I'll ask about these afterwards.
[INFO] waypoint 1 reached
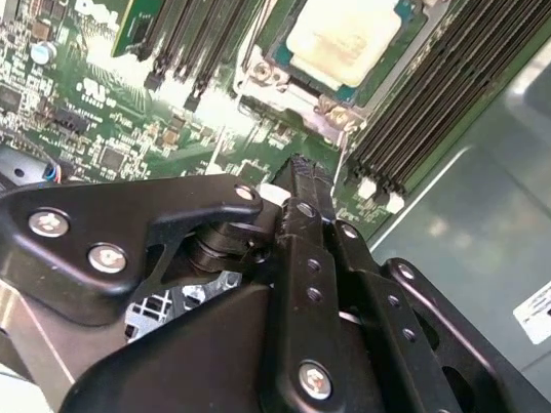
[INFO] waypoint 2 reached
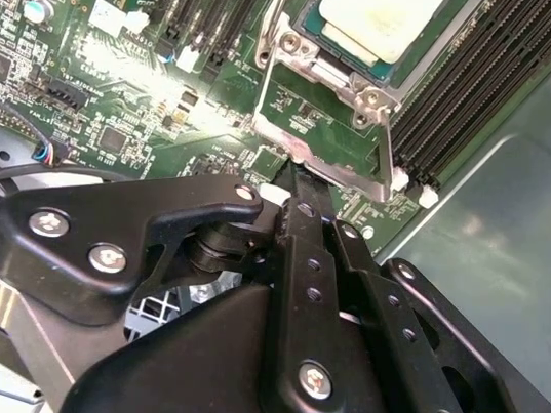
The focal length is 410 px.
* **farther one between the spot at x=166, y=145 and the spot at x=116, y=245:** The spot at x=166, y=145
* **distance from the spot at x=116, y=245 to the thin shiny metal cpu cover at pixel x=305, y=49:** 136 millimetres
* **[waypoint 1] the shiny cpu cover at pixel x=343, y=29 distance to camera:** 186 millimetres
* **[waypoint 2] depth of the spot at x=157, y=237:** 89 millimetres
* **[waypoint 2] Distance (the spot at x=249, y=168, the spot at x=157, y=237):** 128 millimetres
